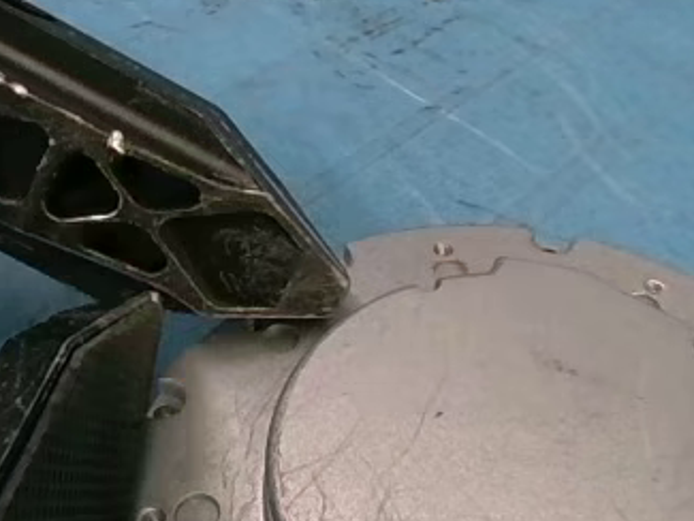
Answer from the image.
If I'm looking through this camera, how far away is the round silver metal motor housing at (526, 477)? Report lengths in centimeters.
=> About 8.4 centimeters.
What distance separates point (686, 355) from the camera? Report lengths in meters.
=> About 0.094 meters.
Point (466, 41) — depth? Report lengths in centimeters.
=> About 23.8 centimeters.
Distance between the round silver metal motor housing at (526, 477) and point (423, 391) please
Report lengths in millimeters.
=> About 14 millimeters.
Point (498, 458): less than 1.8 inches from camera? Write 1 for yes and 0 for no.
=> 0
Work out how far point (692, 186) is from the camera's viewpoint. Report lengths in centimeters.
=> About 19.9 centimeters.
